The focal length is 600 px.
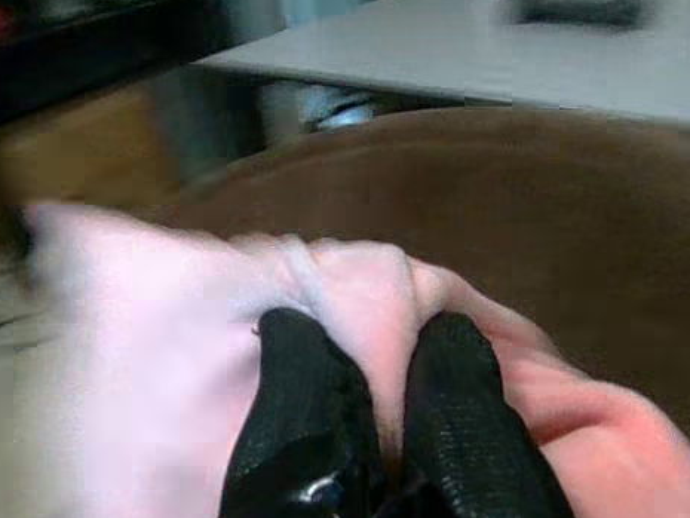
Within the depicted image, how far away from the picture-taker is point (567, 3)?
80.7cm

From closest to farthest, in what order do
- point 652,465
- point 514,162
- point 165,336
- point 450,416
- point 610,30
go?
point 450,416 < point 652,465 < point 165,336 < point 514,162 < point 610,30

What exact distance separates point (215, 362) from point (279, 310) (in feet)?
0.071

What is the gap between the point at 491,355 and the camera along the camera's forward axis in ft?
0.254

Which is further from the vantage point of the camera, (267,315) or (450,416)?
(267,315)

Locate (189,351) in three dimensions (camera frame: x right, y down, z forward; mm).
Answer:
(-28, 17, 108)

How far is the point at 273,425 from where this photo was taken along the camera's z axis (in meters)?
0.065

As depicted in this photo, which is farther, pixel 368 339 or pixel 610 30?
pixel 610 30

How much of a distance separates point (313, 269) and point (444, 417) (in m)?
0.041

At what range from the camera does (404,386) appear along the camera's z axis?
2.90 inches

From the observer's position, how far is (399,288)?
90 mm

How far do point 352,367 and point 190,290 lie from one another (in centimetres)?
5.3

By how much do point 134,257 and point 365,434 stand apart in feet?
0.276

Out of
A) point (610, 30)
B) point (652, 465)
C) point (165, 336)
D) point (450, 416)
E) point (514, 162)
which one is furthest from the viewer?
point (610, 30)

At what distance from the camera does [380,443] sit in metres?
0.068

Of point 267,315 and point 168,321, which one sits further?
point 168,321

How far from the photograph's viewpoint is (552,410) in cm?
9.6

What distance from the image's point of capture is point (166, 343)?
0.112m

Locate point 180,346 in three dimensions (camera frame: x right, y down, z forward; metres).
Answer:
(-0.030, 0.016, 0.110)

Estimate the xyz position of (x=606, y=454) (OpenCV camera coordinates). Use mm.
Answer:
(38, 28, 87)

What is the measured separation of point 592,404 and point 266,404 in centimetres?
5.7

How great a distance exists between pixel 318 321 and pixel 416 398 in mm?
20

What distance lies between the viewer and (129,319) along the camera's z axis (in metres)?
0.122
